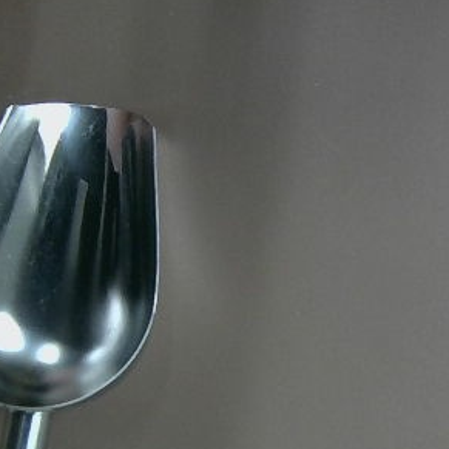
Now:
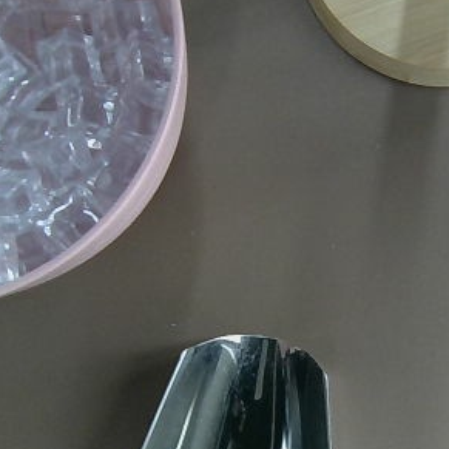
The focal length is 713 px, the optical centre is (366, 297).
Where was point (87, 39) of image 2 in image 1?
out of view
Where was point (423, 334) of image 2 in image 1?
[263, 102]
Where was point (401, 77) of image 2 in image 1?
out of view
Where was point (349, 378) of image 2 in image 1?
[188, 148]
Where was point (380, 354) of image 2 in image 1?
[219, 123]
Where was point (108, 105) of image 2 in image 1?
out of view
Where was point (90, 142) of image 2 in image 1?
out of view
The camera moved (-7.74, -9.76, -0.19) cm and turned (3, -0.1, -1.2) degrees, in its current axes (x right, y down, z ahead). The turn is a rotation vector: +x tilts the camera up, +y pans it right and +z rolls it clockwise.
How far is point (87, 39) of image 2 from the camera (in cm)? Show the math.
Match in image 1: out of view, so can't triangulate
Depth by eye: about 31.5 cm
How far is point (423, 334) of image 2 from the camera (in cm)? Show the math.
Match in image 1: (263, 102)
Lens distortion: small
Without the rotation = (263, 102) rotated by (-3, 0.1, 1.2) degrees = (269, 140)
Parallax in y = 140 - 334 = -194 px
Pixels from centre = 140 - 297 = -157 px
Depth = (focal length * move down - pixels from centre * move ahead) / parallax = (713 * (-9.76) - (-157) * (-0.19)) / (-194) = (-6958.88 - 29.83) / (-194) = -6988.71 / (-194) = 36.0 cm
